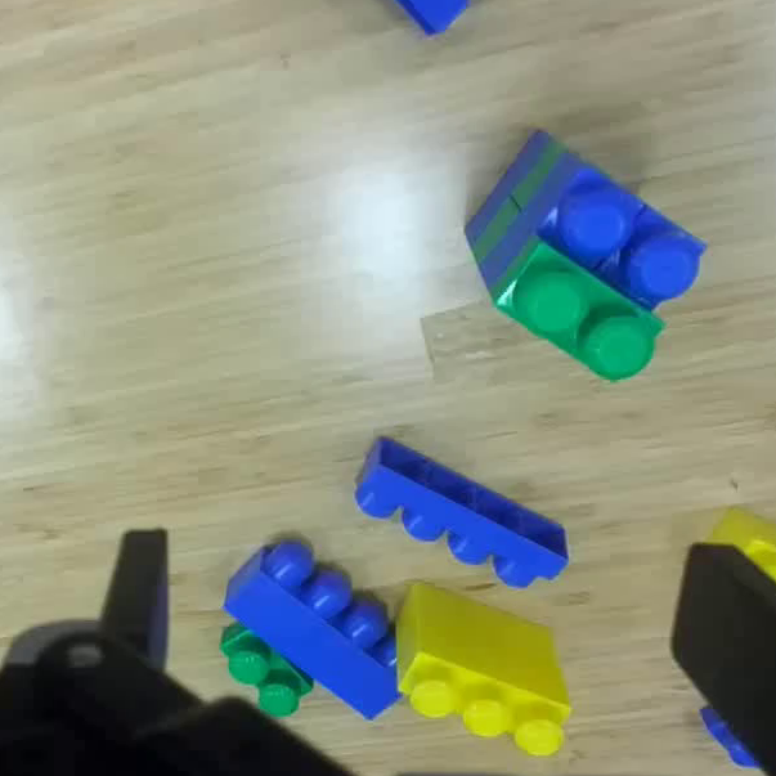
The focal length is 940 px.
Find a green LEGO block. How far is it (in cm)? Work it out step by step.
Pixel: (256, 665)
Edges: (220, 642), (297, 702)
Size in the image = √((297 − 220)² + (702 − 642)²) = 98 px
Physical size ≈ 6.3 cm
Distance from the camera = focal length × physical size ÷ size in the image = 940 × 6.3 ÷ 98 = 60.4 cm
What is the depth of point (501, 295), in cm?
38.7
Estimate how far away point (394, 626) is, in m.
0.618
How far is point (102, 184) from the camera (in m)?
0.524
